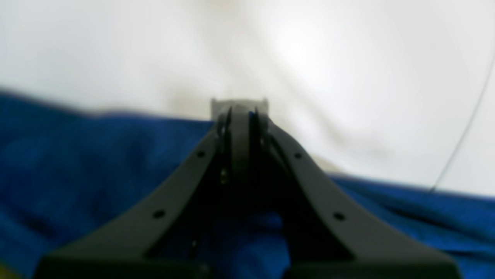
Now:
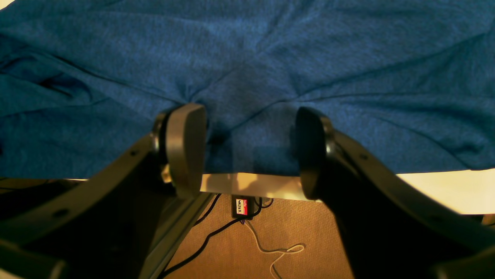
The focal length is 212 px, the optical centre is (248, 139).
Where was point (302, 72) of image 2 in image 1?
out of view
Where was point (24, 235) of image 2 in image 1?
on the gripper
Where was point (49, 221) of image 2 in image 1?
on the gripper
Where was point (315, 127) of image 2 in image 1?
on the gripper
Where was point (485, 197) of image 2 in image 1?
out of view
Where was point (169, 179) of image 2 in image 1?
on the gripper
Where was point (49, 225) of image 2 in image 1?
on the gripper
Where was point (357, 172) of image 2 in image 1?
on the gripper
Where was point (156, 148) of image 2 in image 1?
on the gripper
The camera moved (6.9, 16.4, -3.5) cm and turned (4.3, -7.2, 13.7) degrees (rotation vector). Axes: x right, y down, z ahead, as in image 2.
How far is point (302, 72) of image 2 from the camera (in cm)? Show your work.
Match in image 1: out of view, so can't triangulate
Depth: about 17.0 cm
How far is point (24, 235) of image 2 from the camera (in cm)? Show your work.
Match in image 1: it moves with the camera, so can't triangulate
Depth: about 4.4 cm
